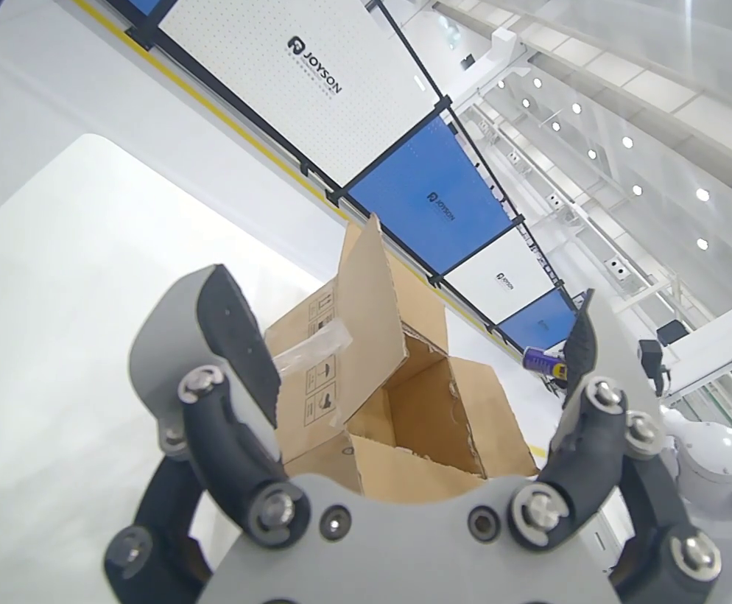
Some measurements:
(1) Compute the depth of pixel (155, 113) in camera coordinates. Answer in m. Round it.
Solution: about 1.59 m
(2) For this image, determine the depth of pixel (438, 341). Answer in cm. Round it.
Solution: about 68 cm
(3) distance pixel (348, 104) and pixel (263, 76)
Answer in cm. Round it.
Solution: about 54 cm
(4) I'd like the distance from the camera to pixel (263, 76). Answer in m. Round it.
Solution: about 2.07 m
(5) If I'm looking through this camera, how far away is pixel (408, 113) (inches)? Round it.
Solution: about 93 in
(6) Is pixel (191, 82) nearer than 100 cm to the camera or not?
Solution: no
